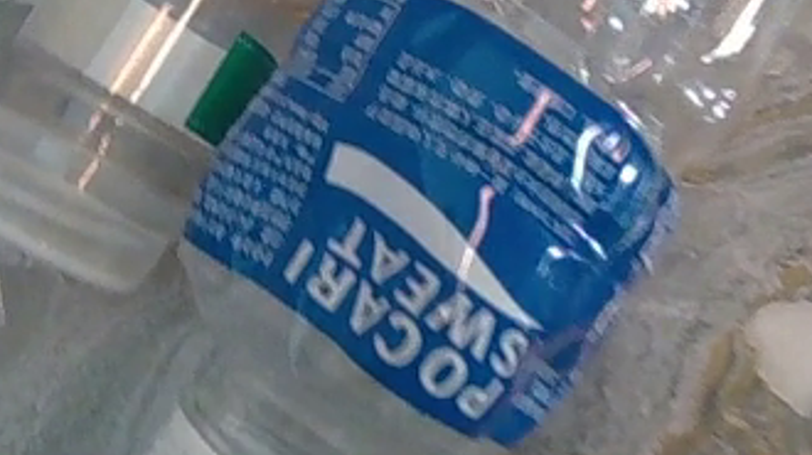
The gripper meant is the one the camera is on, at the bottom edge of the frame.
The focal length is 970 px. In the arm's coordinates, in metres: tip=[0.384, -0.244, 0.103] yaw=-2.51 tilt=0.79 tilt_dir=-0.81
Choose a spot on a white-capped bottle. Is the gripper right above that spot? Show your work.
White-capped bottle: at (431, 217)
Spot straight below the gripper: (463, 442)
Gap right in the image ≈ -0.003 m
Gap up in the image ≈ 0.027 m
Image right, in the arm's axes = (cos(yaw), sin(yaw)) = (cos(-2.51), sin(-2.51)) = (-0.807, -0.590)
Image up, in the arm's axes = (-sin(yaw), cos(yaw)) = (0.590, -0.807)
Move = gap right · image right + gap up · image up = -0.003 · (-0.807, -0.590) + 0.027 · (0.590, -0.807) = (0.018, -0.020) m
New position = tip + move = (0.384, -0.244) + (0.018, -0.020) = (0.402, -0.264) m
Distance to move = √(0.018² + (-0.020)²) = 0.027 m
Lined up (within 0.02 m)? 0.027 ≥ 0.02, so no
